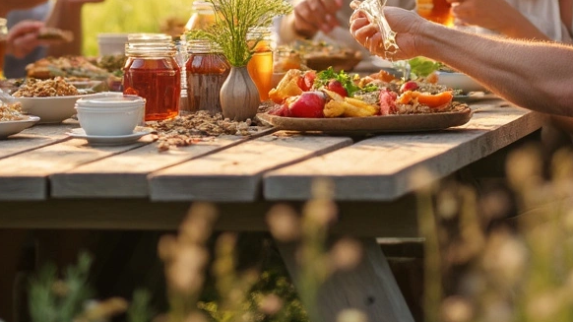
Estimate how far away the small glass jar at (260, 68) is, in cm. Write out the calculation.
Opposite edges: (261, 26), (261, 101)
Actual size ≈ 21.4 cm
Size in the image = 101 - 26 = 75 px
Focal length ≈ 1260 px
Depth = focal length * actual size / size in the image = 1260 * 21.4 / 75 = 359.5 cm
